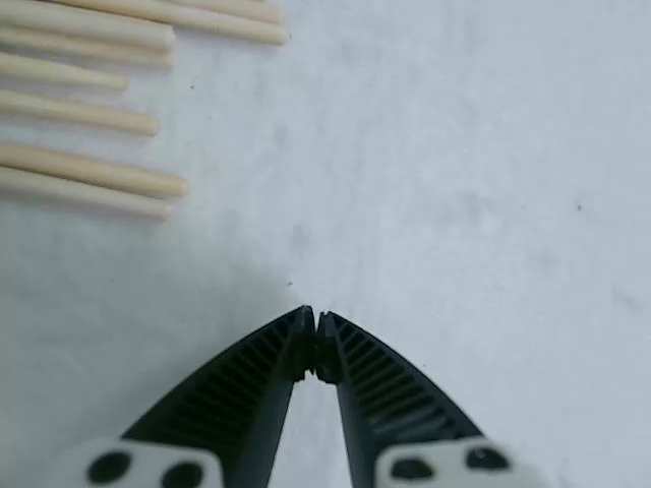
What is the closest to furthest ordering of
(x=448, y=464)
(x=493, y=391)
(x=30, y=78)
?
1. (x=448, y=464)
2. (x=30, y=78)
3. (x=493, y=391)

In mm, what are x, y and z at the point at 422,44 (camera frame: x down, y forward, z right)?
(-78, 187, 41)

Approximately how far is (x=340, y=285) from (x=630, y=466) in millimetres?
184

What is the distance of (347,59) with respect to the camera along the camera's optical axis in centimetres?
17.6

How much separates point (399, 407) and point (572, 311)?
0.531ft

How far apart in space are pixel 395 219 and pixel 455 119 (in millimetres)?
51

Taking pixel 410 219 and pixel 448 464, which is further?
pixel 410 219

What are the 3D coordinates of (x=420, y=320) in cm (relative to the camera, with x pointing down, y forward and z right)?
(3.5, 19.1, 4.2)

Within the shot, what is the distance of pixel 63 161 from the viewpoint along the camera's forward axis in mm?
147

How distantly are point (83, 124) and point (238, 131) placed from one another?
0.164ft

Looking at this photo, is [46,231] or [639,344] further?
[639,344]

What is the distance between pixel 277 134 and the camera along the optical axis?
0.172 metres

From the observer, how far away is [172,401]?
0.308 ft

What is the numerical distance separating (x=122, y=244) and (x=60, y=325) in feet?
0.104

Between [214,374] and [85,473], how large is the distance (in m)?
0.034

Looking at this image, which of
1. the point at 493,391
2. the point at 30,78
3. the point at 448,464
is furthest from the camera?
the point at 493,391

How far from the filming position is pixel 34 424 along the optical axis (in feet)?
0.478

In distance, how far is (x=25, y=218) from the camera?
0.477 feet

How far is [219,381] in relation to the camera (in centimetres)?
10.1

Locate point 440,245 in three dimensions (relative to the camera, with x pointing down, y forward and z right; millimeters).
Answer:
(4, 194, 51)

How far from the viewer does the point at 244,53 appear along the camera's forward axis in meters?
0.164

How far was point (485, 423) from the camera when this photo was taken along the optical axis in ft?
0.658
